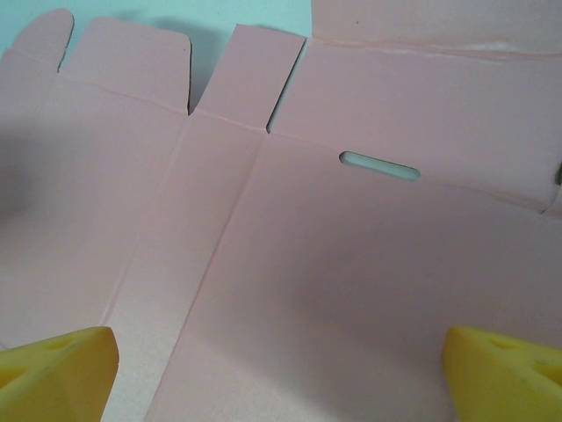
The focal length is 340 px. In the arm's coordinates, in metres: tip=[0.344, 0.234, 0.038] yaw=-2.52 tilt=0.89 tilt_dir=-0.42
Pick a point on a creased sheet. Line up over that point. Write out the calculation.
Creased sheet: pixel (334, 265)
Going straight down, the gripper lands at: (326, 334)
Gap right in the picture ≈ 0.003 m
Gap up in the picture ≈ 0.023 m
Picture right, in the arm's axes = (cos(yaw), sin(yaw)) = (cos(-2.52), sin(-2.52)) = (-0.813, -0.582)
Picture up, in the arm's axes = (-sin(yaw), cos(yaw)) = (0.582, -0.813)
Move = gap right × picture right + gap up × picture up = 0.003 × (-0.813, -0.582) + 0.023 × (0.582, -0.813) = (0.011, -0.020) m
Target = tip + move = (0.344, 0.234) + (0.011, -0.020) = (0.355, 0.214) m
Length of the move = √(0.011² + (-0.020)²) = 0.023 m
Lined up to begin with (within 0.02 m)? 0.023 ≥ 0.02, so no
